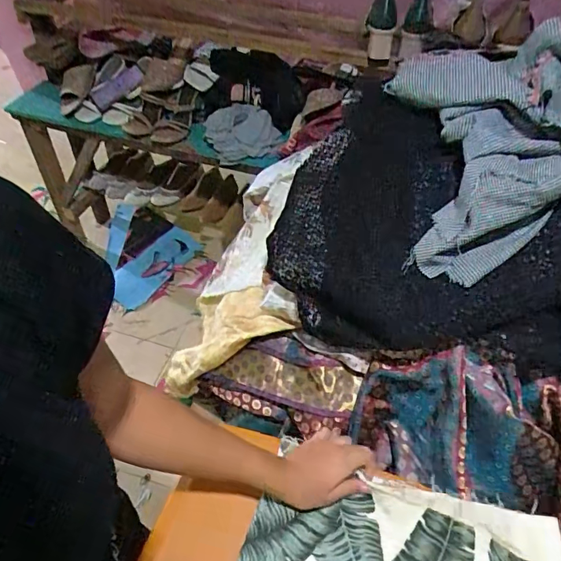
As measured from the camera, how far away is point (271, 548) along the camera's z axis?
0.499m

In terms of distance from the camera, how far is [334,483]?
0.507 meters

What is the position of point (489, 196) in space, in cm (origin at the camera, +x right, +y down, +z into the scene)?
(24.9, -10.0, 54.1)

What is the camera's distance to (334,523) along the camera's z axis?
524 millimetres

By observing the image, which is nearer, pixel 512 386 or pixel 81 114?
pixel 512 386

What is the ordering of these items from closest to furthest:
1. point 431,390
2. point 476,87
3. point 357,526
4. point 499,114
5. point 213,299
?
point 357,526, point 499,114, point 431,390, point 476,87, point 213,299

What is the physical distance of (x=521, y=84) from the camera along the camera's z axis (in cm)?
64.2

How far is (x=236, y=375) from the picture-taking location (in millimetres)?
816

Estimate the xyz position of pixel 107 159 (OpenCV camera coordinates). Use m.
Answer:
(-0.736, -0.514, 1.935)

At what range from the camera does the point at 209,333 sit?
3.249ft

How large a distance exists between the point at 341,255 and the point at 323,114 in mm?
544

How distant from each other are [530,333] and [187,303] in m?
1.307

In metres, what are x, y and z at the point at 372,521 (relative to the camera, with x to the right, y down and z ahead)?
(0.106, 0.279, 0.525)

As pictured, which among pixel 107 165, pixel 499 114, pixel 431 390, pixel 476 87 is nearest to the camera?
pixel 499 114

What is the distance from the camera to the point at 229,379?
834mm

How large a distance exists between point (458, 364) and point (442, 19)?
111.8 centimetres

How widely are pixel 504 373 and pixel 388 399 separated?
17.1 cm

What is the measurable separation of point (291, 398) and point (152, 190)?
118.8 cm

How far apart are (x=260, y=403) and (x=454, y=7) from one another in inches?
45.07

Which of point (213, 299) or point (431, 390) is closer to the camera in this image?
point (431, 390)

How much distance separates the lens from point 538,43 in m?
0.585

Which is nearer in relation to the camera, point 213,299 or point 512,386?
point 512,386

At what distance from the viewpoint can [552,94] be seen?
55.1 cm
